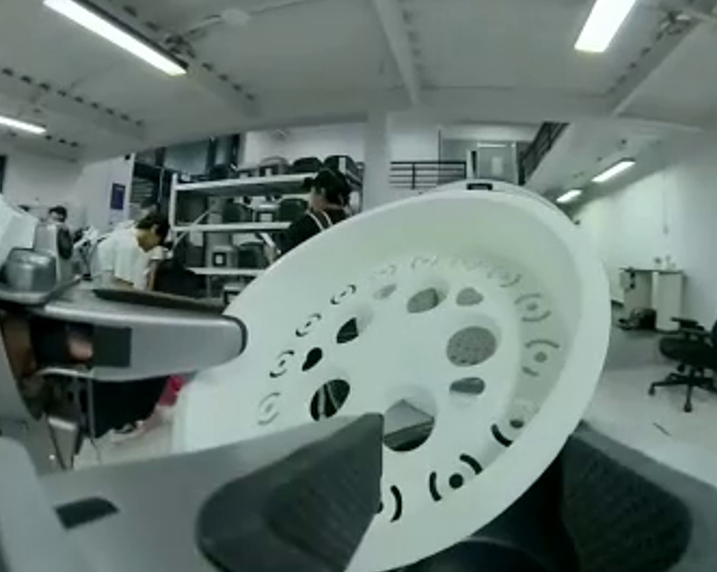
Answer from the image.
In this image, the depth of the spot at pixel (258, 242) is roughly 339 centimetres.
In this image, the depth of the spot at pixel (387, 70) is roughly 264 centimetres.
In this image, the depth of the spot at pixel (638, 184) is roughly 334 centimetres.
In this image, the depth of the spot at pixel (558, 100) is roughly 243 centimetres.
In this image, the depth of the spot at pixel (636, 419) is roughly 159 centimetres.
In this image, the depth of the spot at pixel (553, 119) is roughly 254 centimetres.
